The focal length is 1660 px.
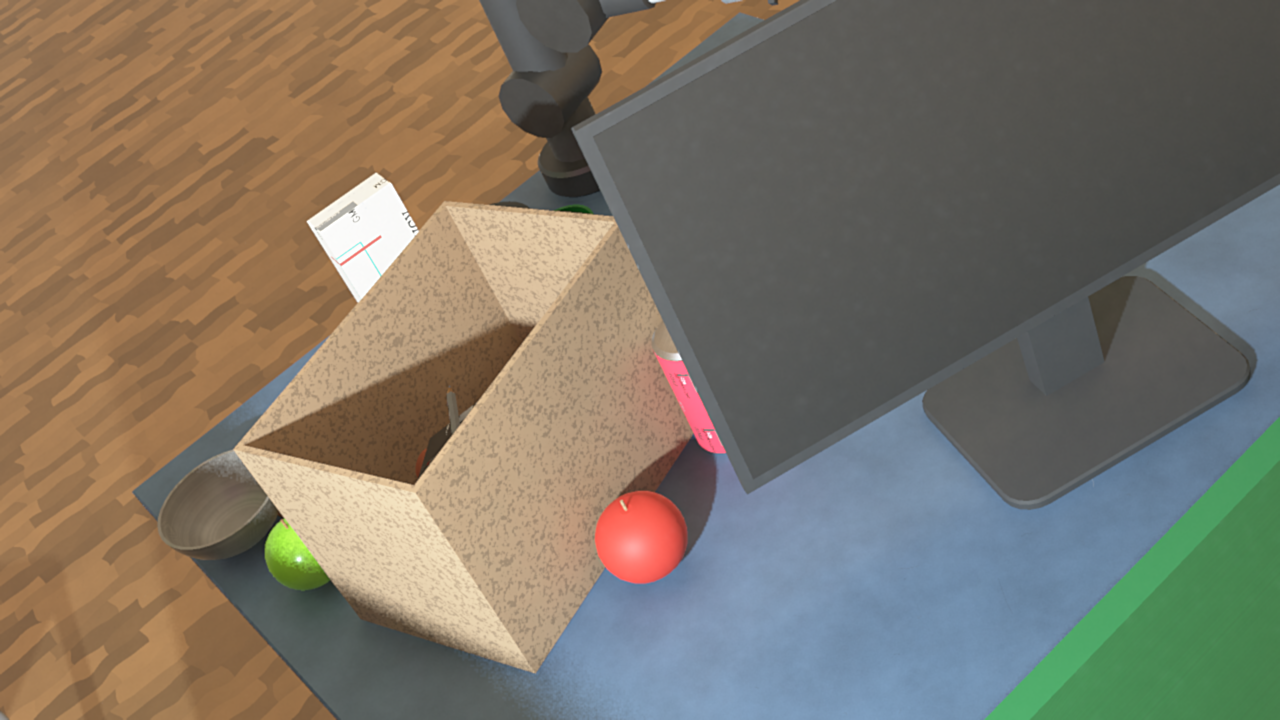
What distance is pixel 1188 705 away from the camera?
1004mm

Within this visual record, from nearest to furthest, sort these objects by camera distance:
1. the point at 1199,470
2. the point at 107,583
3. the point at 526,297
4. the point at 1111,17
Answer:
the point at 1111,17 → the point at 1199,470 → the point at 526,297 → the point at 107,583

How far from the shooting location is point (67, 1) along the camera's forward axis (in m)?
5.26

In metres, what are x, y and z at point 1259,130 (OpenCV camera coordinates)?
(0.466, -0.173, 1.250)

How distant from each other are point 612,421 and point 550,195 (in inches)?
20.50

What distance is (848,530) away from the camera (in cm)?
131.7

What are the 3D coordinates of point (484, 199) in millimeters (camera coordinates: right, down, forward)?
(-329, -340, 3519)

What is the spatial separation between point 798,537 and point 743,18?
0.82m

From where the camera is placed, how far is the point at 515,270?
1473 mm

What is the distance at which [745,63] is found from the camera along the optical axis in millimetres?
1057

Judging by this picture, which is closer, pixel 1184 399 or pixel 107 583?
pixel 1184 399

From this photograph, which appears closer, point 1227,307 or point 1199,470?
point 1199,470

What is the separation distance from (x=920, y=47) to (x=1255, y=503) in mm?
363

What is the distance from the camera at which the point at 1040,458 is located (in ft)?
4.22

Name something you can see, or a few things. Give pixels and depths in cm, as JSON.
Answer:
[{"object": "monitor", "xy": [947, 222], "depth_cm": 118.6}]

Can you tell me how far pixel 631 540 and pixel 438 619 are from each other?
17.5 centimetres

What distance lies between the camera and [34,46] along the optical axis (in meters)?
5.09

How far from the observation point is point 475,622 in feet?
4.30
